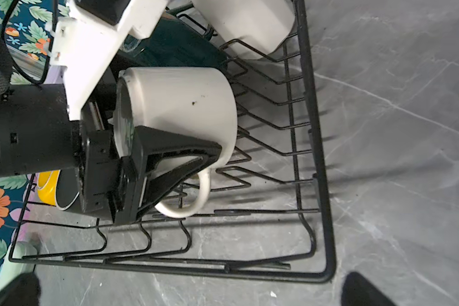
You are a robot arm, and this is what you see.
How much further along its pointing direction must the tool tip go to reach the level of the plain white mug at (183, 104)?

13.9 centimeters.

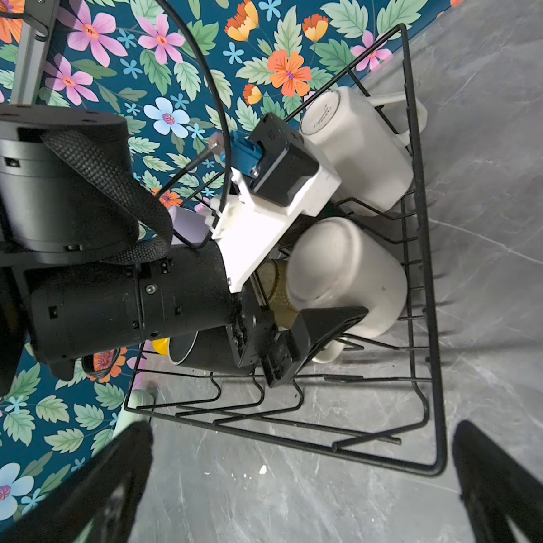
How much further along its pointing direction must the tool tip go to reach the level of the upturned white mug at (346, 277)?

14.2 centimeters.

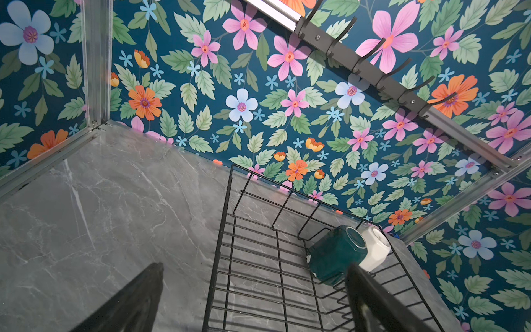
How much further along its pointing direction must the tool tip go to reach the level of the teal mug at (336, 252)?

19.6 centimeters.

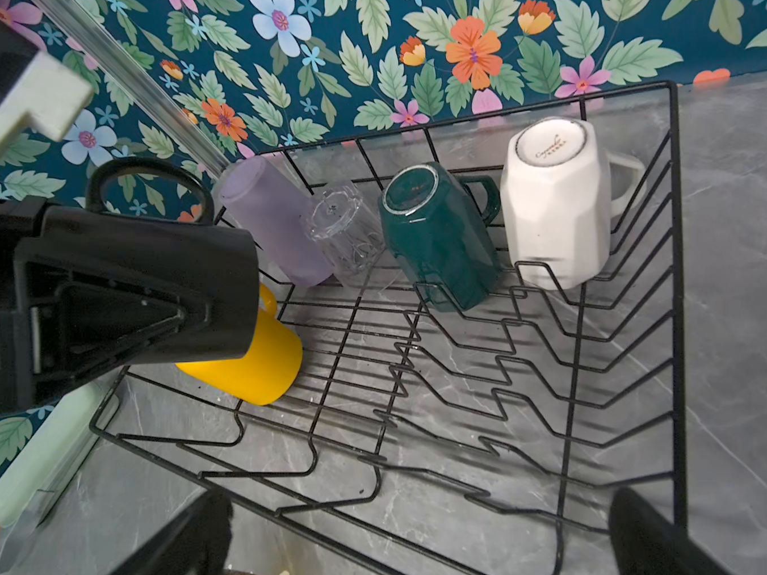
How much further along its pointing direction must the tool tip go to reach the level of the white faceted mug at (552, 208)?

19.1 centimeters.

